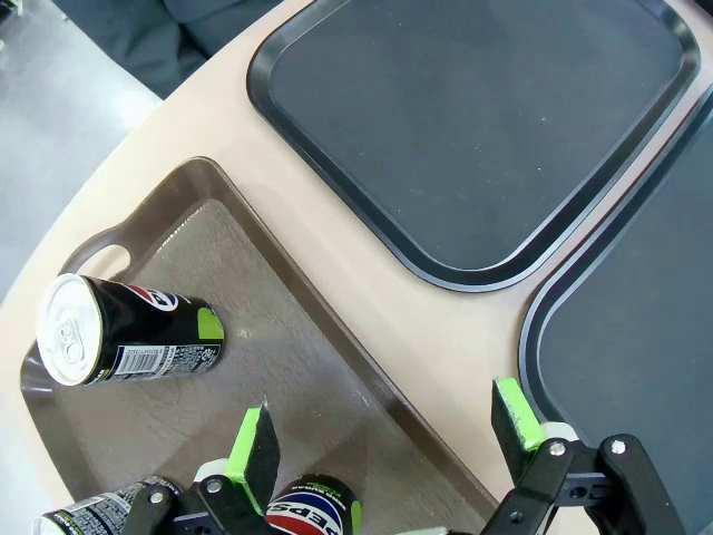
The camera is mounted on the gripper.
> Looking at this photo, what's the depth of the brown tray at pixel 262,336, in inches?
10.0 inches.
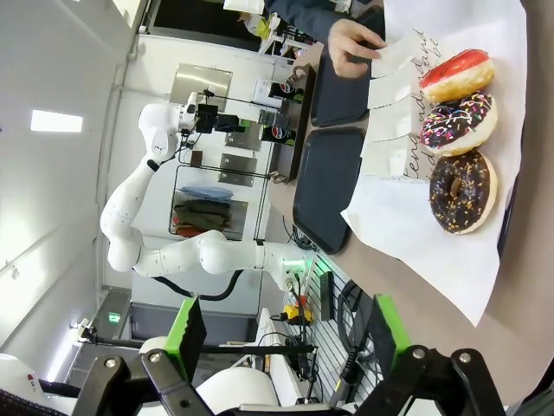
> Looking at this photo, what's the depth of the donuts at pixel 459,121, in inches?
10.2 inches.
